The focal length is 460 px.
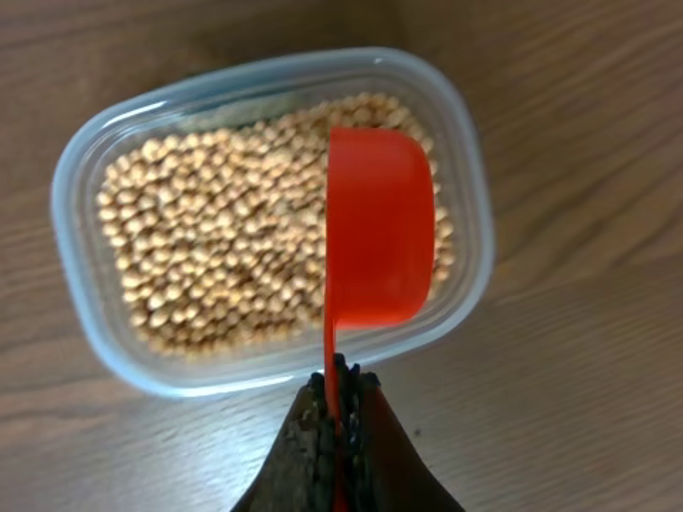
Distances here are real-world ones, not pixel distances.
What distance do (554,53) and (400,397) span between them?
0.672 feet

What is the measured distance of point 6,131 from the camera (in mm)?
223

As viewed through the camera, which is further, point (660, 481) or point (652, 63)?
point (660, 481)

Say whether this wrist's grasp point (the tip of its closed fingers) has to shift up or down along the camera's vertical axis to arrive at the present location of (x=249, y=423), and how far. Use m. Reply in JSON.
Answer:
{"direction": "down", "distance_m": 0.057}

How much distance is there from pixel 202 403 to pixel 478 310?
0.159 meters

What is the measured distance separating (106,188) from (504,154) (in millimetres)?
197

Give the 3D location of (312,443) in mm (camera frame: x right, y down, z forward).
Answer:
(-5, 30, 75)

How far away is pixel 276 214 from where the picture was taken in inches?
7.92

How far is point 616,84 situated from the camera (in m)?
0.255

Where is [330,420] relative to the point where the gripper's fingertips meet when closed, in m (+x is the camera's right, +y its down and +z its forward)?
(0.002, -0.005, -0.012)

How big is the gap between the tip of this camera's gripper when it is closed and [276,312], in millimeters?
107

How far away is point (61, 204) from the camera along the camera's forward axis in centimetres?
16.2

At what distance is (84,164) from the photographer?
6.47 inches

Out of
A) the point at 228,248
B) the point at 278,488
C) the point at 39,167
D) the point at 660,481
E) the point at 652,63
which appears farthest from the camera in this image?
the point at 660,481

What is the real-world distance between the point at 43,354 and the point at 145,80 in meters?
0.152

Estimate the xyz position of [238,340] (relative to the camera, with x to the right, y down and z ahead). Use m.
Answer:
(-0.043, 0.035, 0.192)

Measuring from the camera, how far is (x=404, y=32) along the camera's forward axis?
0.240 m

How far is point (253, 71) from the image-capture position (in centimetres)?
16.6

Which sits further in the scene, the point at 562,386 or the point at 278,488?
the point at 562,386

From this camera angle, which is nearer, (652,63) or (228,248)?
(228,248)

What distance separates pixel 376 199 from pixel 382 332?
9.8 centimetres

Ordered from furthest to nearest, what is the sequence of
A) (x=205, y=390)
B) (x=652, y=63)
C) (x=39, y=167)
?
(x=652, y=63), (x=39, y=167), (x=205, y=390)

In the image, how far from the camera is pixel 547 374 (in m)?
0.267

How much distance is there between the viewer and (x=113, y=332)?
17.1 centimetres

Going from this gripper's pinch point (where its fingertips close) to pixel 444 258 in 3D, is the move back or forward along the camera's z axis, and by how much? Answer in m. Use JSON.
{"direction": "forward", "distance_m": 0.097}

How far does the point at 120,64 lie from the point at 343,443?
22.6 cm

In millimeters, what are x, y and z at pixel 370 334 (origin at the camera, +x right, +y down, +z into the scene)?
(12, 32, 189)
